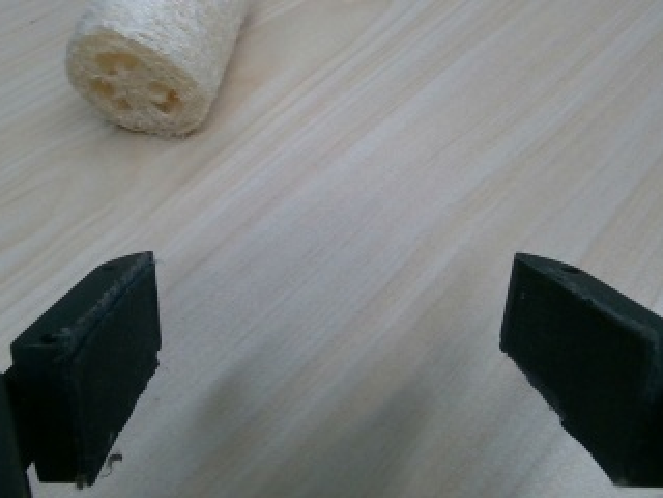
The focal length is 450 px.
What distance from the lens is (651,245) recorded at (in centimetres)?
15.4

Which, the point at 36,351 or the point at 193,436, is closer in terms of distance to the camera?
the point at 36,351

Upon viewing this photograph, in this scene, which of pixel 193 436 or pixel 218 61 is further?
pixel 218 61

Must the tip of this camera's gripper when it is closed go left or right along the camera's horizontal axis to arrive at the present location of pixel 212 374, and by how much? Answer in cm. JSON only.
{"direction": "left", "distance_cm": 3.3}

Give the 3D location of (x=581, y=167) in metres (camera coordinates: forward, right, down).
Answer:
(0.168, 0.088, -0.029)

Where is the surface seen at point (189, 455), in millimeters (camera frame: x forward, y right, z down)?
(115, -37, 54)

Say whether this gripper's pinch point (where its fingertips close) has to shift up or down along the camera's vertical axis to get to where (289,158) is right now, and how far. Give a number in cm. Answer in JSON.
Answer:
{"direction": "up", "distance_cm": 4.0}

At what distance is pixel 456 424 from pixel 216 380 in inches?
2.62

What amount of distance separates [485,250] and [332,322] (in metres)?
0.056

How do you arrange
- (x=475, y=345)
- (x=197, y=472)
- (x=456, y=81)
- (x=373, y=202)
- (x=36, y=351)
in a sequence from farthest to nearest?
(x=456, y=81) > (x=373, y=202) > (x=475, y=345) > (x=197, y=472) > (x=36, y=351)

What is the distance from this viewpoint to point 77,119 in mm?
167

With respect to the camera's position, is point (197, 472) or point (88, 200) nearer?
point (197, 472)

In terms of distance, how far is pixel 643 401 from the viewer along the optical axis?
0.068 metres

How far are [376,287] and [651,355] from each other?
0.264 ft

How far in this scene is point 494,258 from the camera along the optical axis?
0.148 metres

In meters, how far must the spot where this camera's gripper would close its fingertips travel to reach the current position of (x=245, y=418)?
0.045

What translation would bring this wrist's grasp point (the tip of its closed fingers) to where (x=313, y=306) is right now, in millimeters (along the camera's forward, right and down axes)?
(23, -5, 10)

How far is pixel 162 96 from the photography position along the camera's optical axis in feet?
0.472

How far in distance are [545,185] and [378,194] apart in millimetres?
59

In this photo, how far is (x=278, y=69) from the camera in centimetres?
18.5

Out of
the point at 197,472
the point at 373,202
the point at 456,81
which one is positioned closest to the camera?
the point at 197,472

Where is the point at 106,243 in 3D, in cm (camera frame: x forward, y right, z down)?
(14.2, -7.4, -0.2)

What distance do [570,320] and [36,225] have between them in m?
0.156

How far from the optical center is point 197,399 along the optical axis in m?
0.121

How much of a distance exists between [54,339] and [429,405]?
0.097 m

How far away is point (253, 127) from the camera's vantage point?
16.9 cm

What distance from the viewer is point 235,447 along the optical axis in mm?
117
